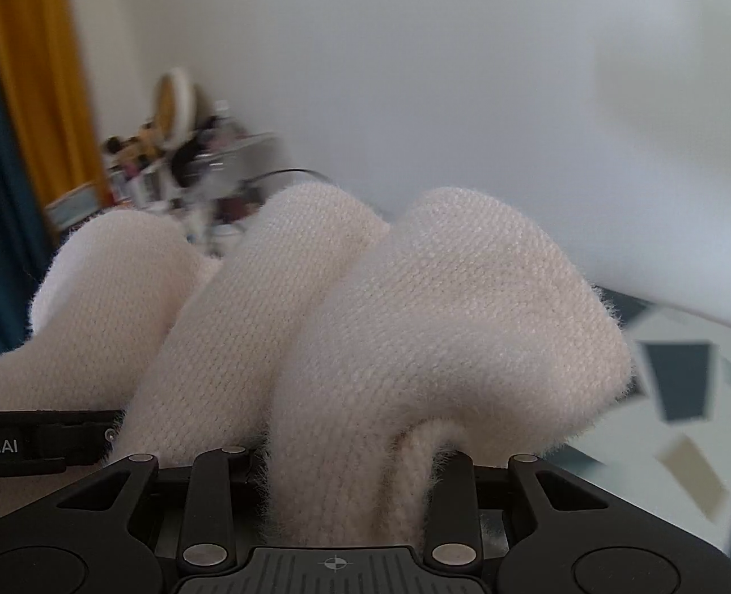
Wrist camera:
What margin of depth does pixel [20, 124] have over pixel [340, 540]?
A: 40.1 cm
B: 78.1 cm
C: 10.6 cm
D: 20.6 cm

B

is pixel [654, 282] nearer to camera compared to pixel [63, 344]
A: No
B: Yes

A

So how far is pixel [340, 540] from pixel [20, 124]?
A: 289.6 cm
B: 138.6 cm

B

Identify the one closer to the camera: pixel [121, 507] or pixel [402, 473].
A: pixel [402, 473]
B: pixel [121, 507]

B

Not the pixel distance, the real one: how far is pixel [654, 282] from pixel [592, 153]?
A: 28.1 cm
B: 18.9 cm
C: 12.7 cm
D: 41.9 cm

B

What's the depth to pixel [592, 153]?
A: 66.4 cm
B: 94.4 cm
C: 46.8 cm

C

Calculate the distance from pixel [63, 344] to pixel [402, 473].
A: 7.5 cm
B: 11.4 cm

B

